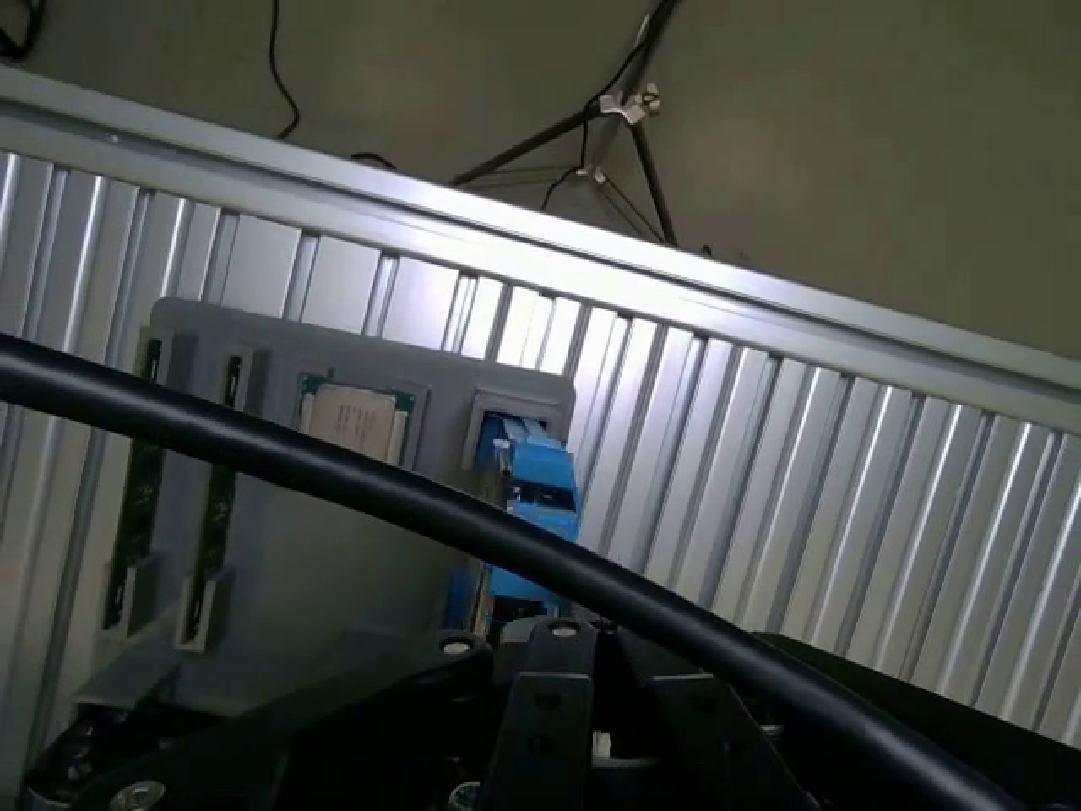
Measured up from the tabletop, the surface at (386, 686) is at 0.238 metres.
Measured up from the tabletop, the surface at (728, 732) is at 0.255 metres.
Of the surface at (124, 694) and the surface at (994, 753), the surface at (124, 694) is lower.
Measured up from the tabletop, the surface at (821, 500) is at 0.000 metres.
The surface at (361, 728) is 0.242 metres above the tabletop.
